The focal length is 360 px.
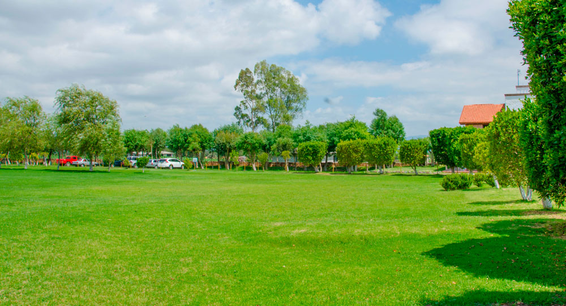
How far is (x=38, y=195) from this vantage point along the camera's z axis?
18.5 m

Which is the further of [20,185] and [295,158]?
[295,158]

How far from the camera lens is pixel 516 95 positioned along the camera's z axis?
135 ft

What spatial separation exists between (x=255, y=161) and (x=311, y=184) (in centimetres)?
3726

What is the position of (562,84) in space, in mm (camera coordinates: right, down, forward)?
(3531, -860, 4512)

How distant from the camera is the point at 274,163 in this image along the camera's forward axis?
70.7m

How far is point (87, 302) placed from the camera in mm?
5402

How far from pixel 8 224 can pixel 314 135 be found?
52957mm

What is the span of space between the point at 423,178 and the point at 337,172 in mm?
19825

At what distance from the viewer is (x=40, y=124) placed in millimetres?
49094

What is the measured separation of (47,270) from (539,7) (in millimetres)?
9274

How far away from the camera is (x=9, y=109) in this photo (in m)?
50.3

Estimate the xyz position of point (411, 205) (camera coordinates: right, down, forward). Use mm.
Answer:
(5580, 2269, 15500)

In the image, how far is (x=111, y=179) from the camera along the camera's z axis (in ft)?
110

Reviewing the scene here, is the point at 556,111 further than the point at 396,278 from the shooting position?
No

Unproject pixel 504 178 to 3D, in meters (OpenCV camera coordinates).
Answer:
(8.47, 0.98, 13.67)

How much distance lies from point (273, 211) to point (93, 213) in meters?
6.73

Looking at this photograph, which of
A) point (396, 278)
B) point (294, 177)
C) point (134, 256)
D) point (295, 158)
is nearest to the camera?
point (396, 278)

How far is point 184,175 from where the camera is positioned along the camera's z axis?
4284cm

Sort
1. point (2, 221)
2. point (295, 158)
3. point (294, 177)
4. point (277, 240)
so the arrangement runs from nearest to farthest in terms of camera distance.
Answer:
point (277, 240), point (2, 221), point (294, 177), point (295, 158)

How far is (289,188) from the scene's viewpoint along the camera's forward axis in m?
25.8

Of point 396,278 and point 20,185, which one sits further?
point 20,185

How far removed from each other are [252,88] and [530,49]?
228 feet
